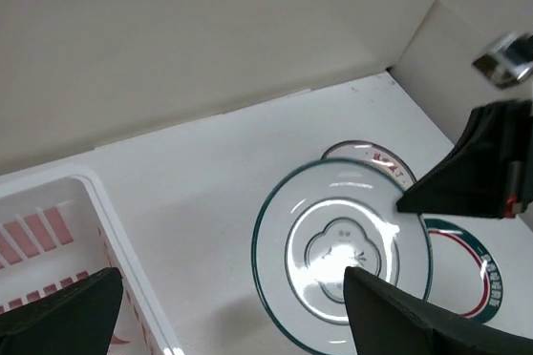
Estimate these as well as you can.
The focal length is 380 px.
With respect to the fingers, the plate located at 330,219 is located on the right.
The along-axis distance from the fingertips to the plate located at 330,219 works out to 14.3 centimeters.
The remaining forward travel before the fingers are even with the dish rack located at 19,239 is 17.3 centimeters.
From the hand's current position, the dish rack is to the left.
